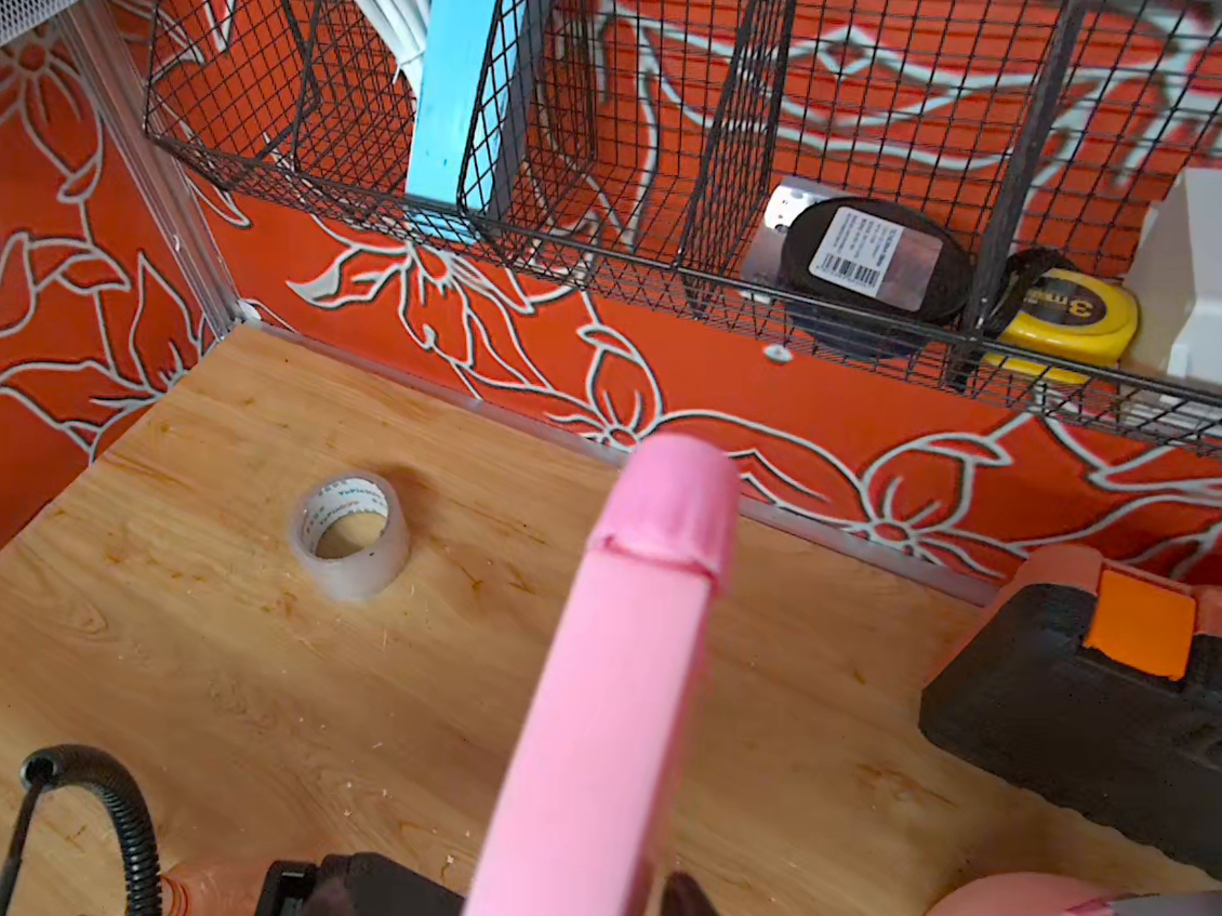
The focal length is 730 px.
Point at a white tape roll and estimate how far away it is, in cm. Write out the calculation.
Pixel: (353, 578)
Edge pixels: (324, 482), (378, 591)
Size in the image = √((378 − 324)² + (591 − 482)²) = 122 px
True size ≈ 10.4 cm
Distance = focal length × true size / size in the image = 730 × 10.4 / 122 = 62.2 cm
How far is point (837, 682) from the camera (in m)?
0.516
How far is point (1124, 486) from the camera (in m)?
0.459
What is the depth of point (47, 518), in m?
0.699
